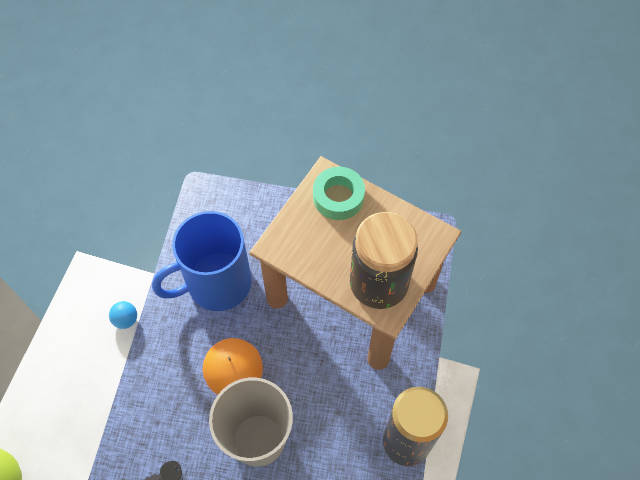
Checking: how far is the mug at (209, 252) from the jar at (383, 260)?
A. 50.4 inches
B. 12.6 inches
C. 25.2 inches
B

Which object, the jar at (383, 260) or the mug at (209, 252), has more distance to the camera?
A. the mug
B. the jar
A

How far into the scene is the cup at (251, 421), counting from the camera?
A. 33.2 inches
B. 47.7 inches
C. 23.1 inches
A

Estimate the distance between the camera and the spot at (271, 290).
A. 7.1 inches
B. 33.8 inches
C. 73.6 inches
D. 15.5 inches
B

